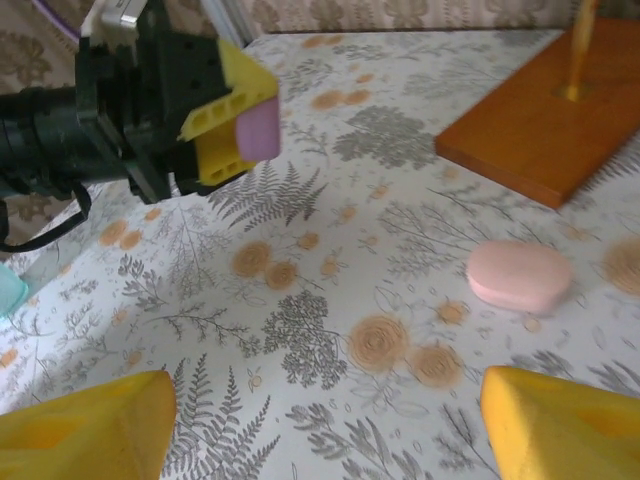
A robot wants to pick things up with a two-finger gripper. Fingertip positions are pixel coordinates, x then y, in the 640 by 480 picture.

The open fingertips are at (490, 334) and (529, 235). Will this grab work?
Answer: Yes

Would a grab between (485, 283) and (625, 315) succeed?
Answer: No

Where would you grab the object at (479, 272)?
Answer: [[504, 232], [526, 344]]

